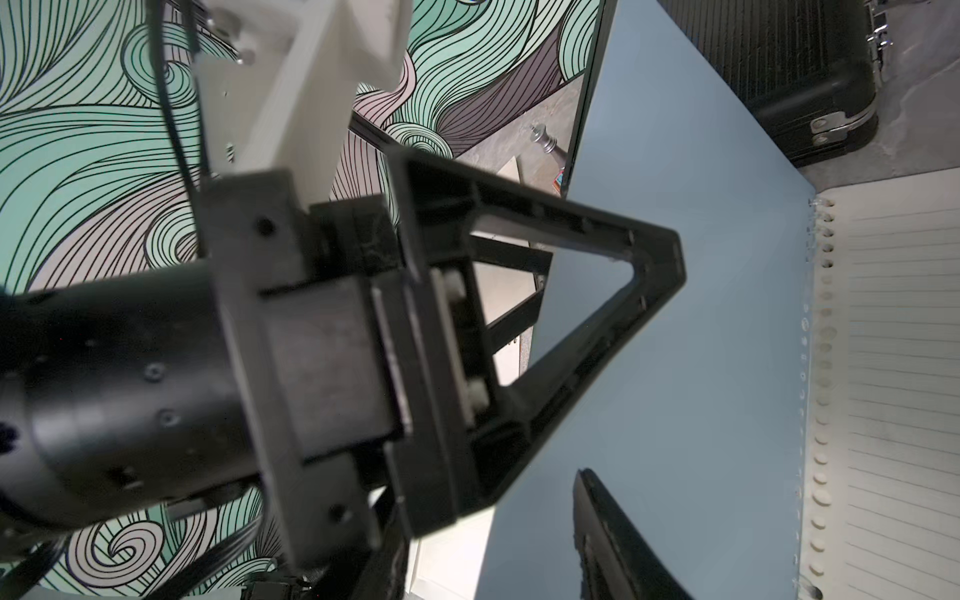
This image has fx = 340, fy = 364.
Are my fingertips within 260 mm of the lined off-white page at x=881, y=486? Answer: yes
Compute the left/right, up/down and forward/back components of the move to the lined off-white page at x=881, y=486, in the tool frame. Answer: right 188 mm, down 61 mm, forward 46 mm
